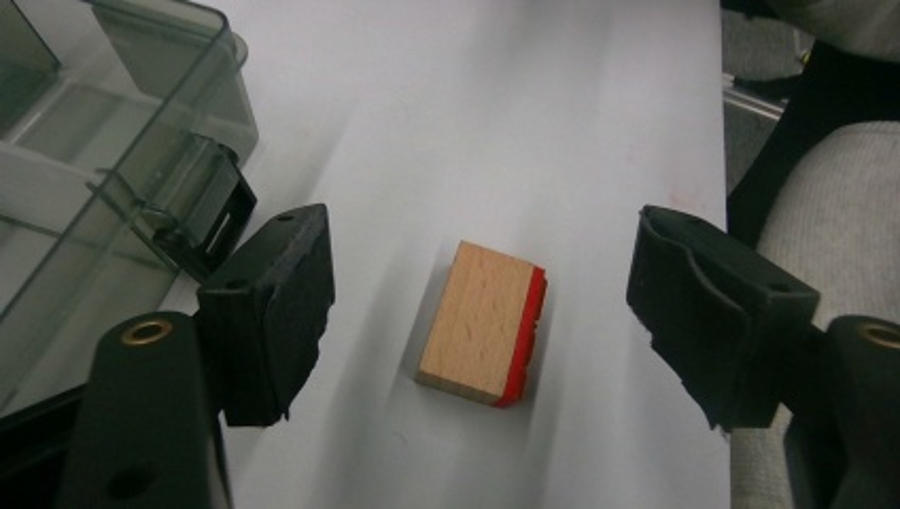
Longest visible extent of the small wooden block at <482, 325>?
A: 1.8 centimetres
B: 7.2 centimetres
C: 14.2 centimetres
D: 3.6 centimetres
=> D
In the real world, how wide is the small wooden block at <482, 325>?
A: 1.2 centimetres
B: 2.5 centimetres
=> B
